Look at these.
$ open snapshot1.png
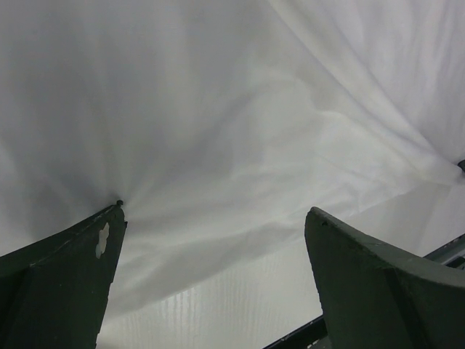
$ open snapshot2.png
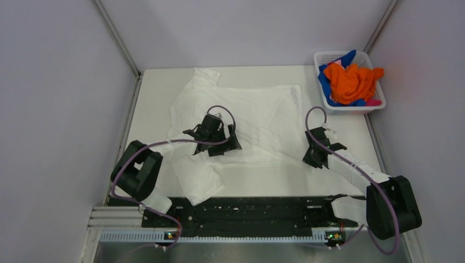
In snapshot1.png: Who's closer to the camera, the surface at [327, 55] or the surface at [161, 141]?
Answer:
the surface at [161, 141]
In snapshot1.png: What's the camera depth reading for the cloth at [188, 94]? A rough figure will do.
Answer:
14 cm
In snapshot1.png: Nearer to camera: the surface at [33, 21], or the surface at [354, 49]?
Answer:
the surface at [33, 21]
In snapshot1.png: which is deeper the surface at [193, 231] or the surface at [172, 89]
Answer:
the surface at [193, 231]
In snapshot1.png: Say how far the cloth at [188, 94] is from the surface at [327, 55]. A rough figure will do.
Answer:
9 cm
